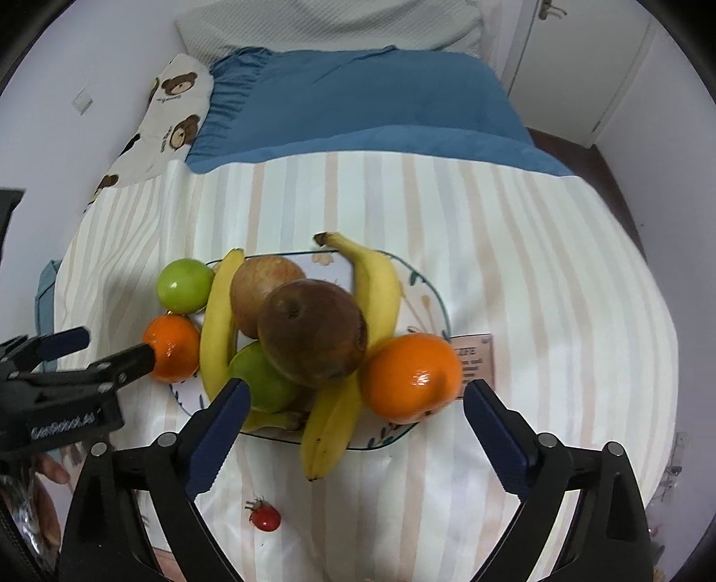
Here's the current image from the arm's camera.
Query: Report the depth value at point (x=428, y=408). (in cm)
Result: About 15 cm.
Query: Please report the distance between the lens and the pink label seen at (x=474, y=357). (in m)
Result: About 0.19 m.
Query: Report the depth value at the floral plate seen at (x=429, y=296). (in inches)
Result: About 8 in.
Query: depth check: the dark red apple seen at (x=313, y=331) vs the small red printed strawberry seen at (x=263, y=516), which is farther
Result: The small red printed strawberry.
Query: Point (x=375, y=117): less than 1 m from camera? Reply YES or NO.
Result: YES.
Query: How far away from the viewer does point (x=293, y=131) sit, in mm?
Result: About 711 mm.
